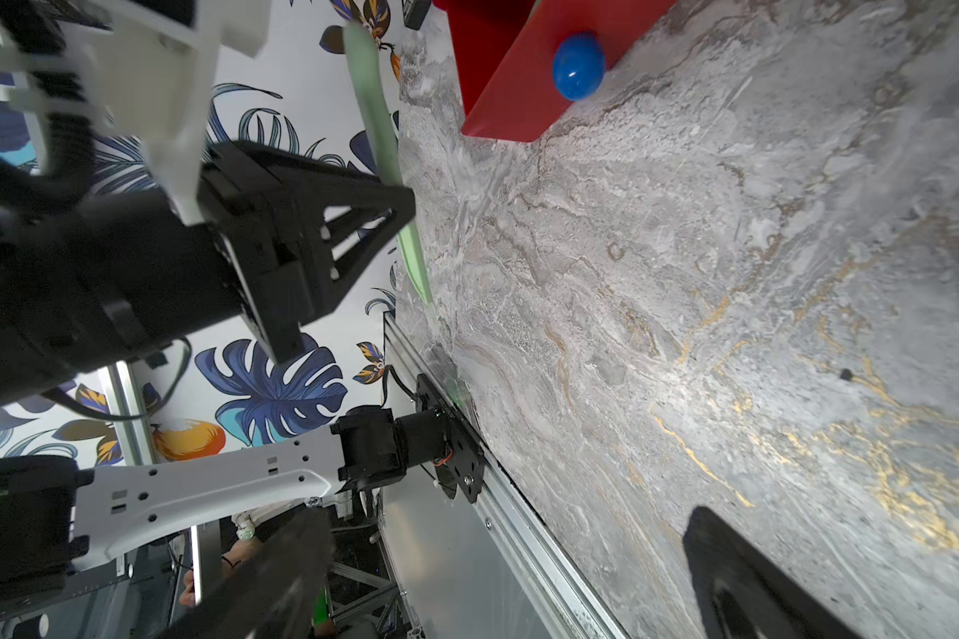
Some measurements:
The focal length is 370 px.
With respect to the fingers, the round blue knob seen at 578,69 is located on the right.
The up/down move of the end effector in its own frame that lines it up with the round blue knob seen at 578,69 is 11.4 cm up.
